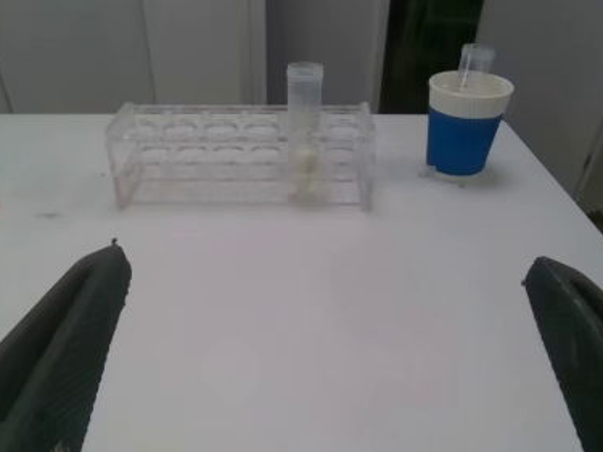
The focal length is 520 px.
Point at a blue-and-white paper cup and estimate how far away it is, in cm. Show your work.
Pixel: (468, 106)
Opposite edges: (467, 175), (472, 72)
Size in the image = √((472 − 467)² + (175 − 72)²) = 103 px
Real size ≈ 9.7 cm
Distance from the camera = focal length × real size ÷ size in the image = 520 × 9.7 ÷ 103 = 49.0 cm
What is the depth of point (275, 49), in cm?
129.9
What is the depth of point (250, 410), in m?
0.306
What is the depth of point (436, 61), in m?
2.455
